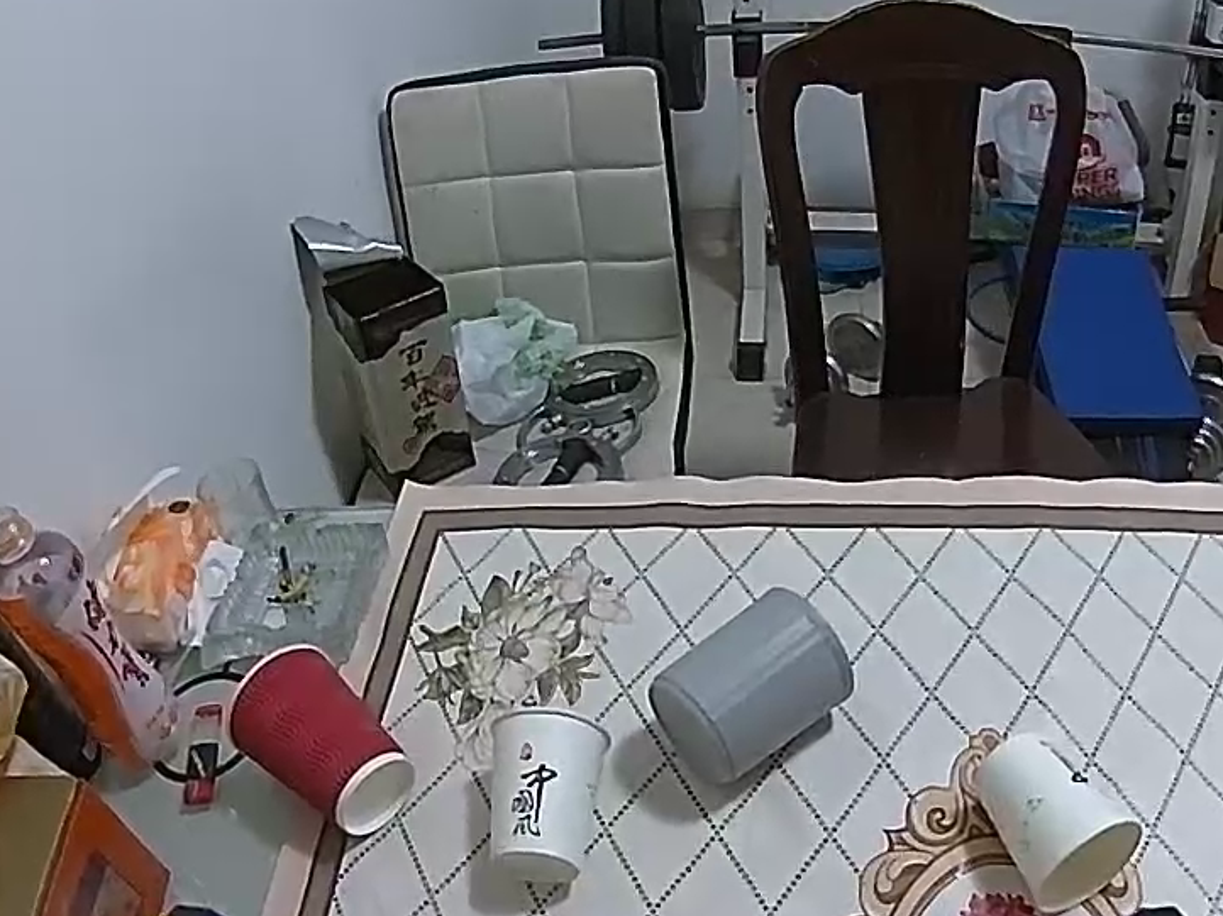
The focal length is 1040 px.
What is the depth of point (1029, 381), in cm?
142.8
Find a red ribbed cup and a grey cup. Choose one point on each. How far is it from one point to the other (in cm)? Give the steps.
Red ribbed cup: pixel (315, 737), depth ≈ 62.3 cm
Grey cup: pixel (751, 686), depth ≈ 61.2 cm
Offset across the image ≈ 27.2 cm
Depth offset = 62.3 - 61.2 = 1.1 cm
Total distance = √(offset across the image² + depth offset²) = √(27.2² + 1.1²) = 27.2 cm
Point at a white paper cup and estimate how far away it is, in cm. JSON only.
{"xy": [1061, 822], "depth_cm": 53.7}
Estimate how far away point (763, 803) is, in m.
0.641
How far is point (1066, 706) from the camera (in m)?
0.664
